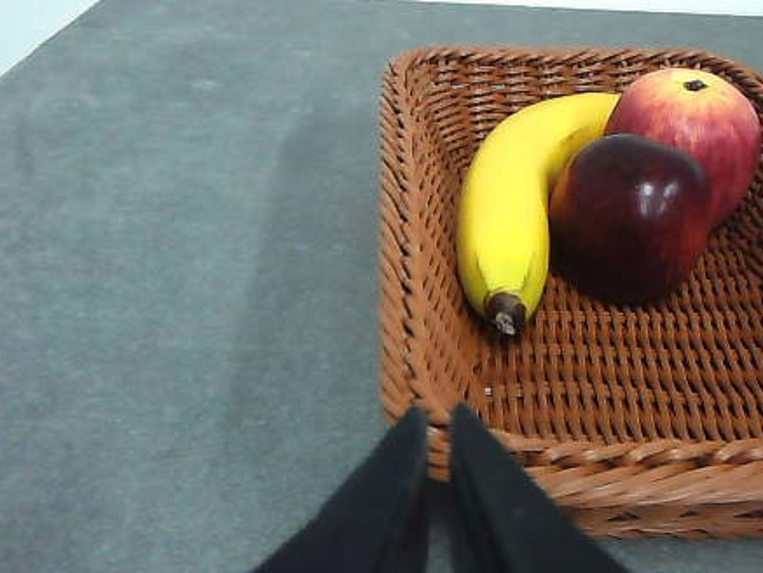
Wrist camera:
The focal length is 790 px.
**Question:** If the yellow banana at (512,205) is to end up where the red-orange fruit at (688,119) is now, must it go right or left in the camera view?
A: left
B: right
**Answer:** B

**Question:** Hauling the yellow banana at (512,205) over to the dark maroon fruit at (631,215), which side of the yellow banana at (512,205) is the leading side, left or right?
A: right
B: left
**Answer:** A

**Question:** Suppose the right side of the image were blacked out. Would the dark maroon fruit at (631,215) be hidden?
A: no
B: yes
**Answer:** B

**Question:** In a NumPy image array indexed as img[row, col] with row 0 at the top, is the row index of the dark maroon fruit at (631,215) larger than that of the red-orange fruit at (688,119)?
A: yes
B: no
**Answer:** A

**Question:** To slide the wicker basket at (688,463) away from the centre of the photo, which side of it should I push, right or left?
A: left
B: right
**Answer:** A

